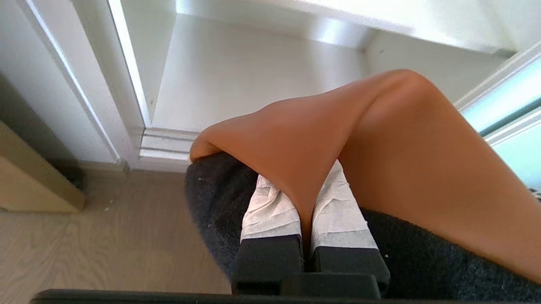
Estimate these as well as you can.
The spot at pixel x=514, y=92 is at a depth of 23.5 inches.
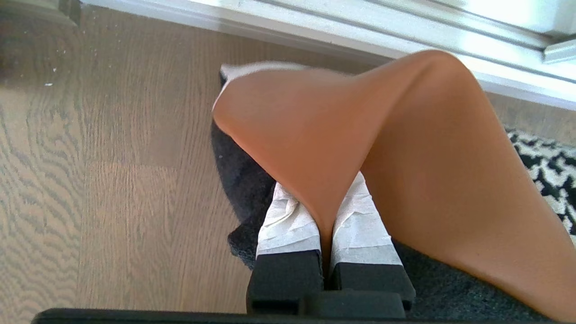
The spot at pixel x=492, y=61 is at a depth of 22.7 inches.
